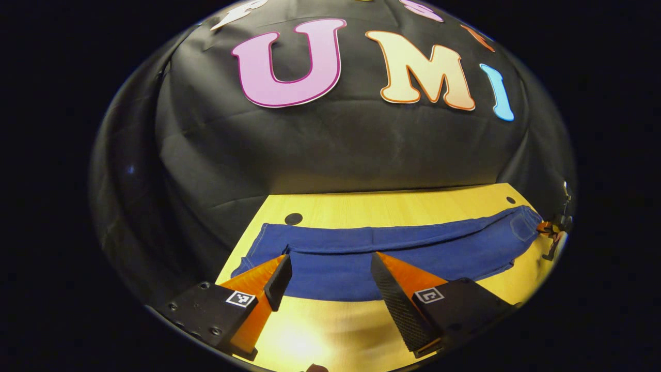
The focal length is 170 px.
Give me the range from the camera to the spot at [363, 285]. about 25.6 cm
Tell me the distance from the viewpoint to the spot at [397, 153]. about 42.8 cm
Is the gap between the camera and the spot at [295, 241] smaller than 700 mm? yep
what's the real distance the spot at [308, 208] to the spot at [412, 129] about 40.4 cm
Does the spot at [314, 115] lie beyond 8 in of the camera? yep
